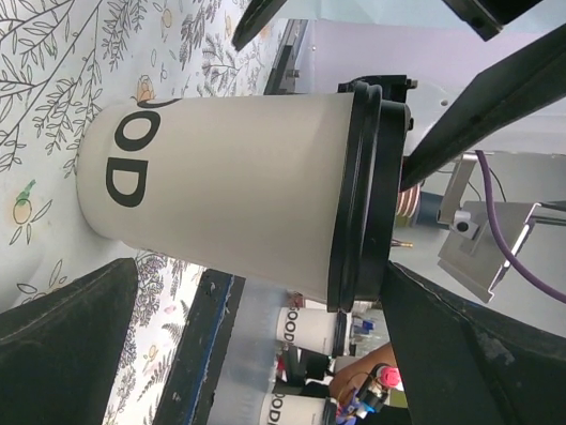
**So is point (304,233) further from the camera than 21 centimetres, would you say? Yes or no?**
No.

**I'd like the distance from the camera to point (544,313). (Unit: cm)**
257.4 centimetres.

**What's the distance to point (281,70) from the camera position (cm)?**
48.7 centimetres.

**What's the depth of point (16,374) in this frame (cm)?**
7.4 centimetres.

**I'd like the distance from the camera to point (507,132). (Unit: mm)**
415 millimetres.

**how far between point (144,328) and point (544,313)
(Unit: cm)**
291.2 centimetres.

